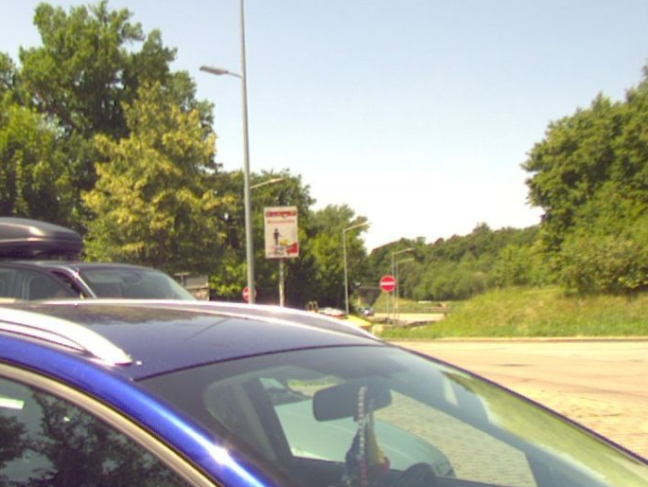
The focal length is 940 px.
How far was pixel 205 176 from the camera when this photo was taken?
24.7 metres

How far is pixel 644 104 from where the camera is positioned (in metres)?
54.2

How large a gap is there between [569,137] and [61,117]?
37.2 m

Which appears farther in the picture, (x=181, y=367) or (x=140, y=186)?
(x=140, y=186)

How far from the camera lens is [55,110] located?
2774 inches

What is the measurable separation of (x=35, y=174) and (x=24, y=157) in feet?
3.72

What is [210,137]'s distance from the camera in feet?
80.3

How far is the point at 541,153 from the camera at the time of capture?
53507 millimetres

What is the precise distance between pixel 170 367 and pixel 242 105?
1005 inches

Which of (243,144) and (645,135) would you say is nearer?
(243,144)

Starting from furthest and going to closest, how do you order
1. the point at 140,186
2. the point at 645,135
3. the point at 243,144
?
the point at 645,135 → the point at 243,144 → the point at 140,186

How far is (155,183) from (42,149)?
38.5 ft

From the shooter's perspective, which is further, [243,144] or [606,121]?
[606,121]

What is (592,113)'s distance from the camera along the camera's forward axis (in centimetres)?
5279

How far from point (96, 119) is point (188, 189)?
51414 millimetres

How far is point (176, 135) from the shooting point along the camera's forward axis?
24230mm

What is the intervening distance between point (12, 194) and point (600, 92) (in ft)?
105

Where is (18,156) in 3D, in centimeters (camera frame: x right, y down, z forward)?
(-1132, -320, 3391)

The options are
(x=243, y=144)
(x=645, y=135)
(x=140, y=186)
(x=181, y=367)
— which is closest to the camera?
(x=181, y=367)

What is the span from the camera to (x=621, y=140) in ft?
163

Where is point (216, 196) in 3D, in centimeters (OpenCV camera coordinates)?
(-280, -117, 2437)

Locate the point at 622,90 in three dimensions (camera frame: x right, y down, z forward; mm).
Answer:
(14979, -7626, 54746)

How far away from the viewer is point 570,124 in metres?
55.0
